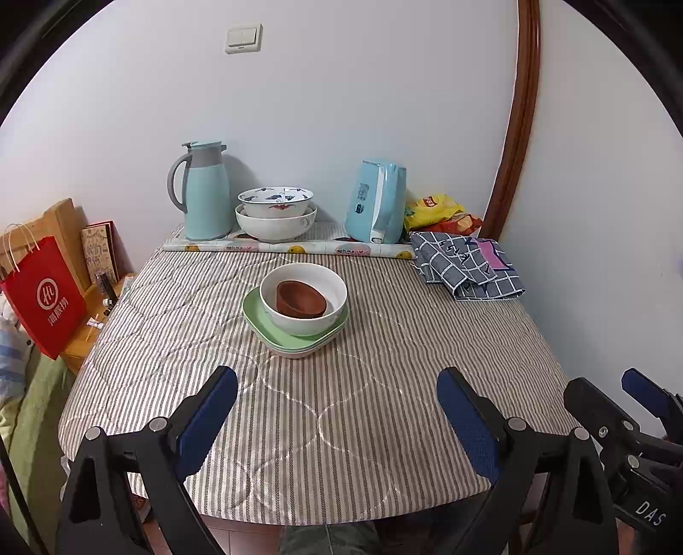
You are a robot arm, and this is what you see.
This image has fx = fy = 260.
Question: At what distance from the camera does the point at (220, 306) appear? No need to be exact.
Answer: The point at (220, 306) sits about 42 cm away.

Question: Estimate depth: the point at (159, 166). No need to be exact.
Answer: Estimated at 55 cm.

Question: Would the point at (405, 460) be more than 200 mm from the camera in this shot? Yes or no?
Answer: yes

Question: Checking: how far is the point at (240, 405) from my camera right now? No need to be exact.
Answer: About 29 cm.

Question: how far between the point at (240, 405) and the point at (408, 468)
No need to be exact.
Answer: It's about 22 cm.

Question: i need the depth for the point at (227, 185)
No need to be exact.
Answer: Approximately 56 cm.

